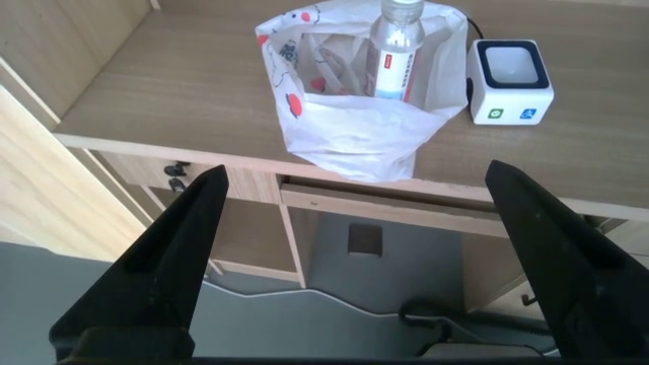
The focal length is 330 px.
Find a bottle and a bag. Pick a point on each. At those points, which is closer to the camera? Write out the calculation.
Bottle: at (398, 34), depth ≈ 32.6 cm
Bag: at (357, 133), depth ≈ 37.8 cm
Compare the depths: 32.6 < 37.8
Closer to the camera: bottle
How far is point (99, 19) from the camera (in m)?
0.53
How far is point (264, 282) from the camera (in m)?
1.11
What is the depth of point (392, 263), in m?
1.13
